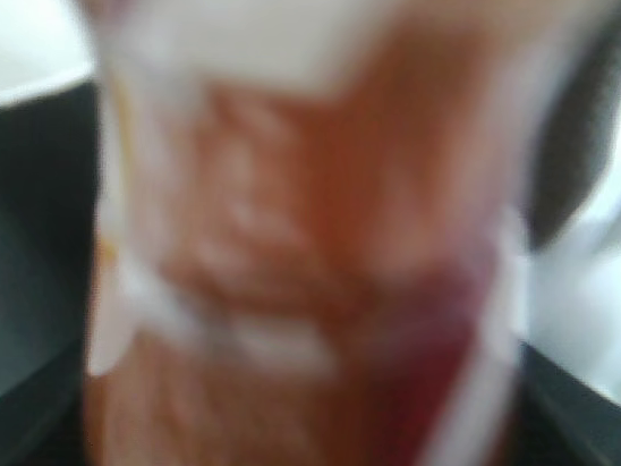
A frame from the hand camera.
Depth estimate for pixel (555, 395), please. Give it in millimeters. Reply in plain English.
Pixel (555, 395) has a depth from the camera of 79 mm.
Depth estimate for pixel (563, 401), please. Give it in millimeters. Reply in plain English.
Pixel (563, 401) has a depth from the camera of 78 mm.
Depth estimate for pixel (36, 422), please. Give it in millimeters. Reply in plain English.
Pixel (36, 422) has a depth from the camera of 70 mm.
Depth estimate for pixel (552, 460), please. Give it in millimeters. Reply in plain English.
Pixel (552, 460) has a depth from the camera of 73 mm.
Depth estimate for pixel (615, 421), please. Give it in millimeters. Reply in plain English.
Pixel (615, 421) has a depth from the camera of 74 mm.
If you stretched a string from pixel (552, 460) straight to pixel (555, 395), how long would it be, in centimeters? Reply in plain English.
The distance from pixel (552, 460) to pixel (555, 395) is 1 cm.
